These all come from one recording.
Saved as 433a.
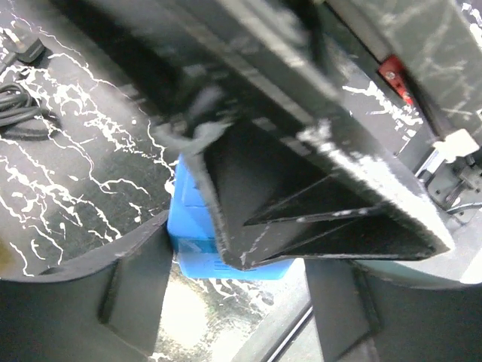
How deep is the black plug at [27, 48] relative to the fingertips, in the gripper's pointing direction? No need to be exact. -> 11 in
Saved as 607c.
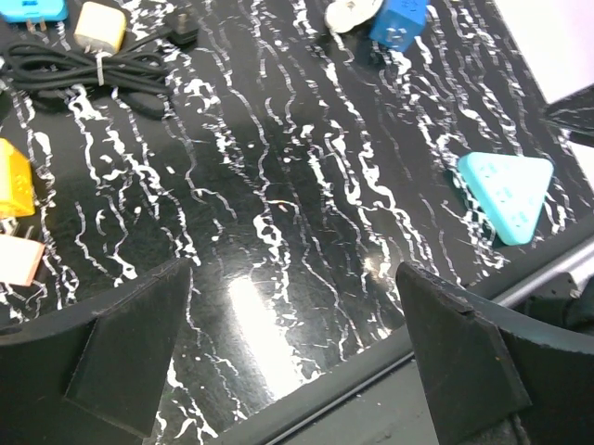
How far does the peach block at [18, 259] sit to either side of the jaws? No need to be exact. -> left 10 in
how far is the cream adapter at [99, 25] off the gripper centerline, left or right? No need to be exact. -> left 9 in
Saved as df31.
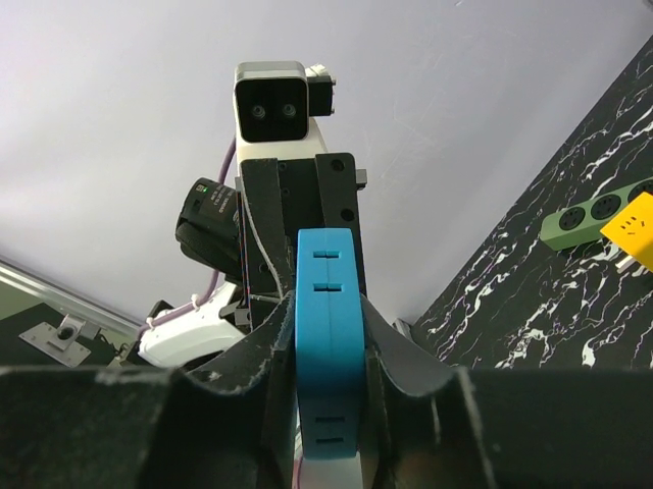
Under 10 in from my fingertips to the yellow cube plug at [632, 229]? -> no
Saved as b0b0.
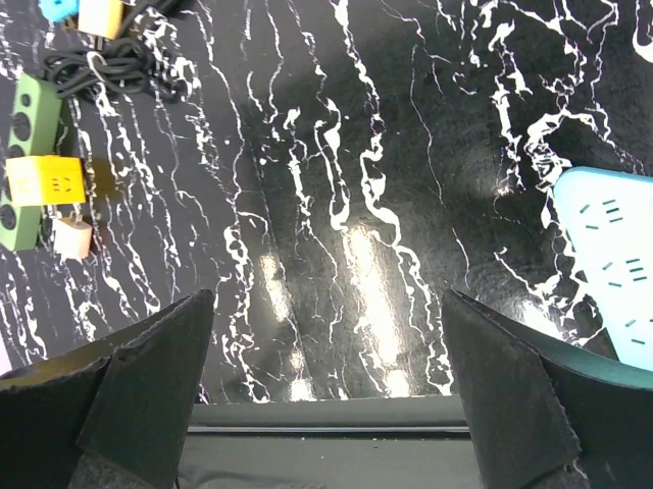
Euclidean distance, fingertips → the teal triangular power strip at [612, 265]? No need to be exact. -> 9 in
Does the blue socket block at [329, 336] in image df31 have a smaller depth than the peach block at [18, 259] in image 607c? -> yes
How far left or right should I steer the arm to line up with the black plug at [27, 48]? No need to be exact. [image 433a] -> left 11 in
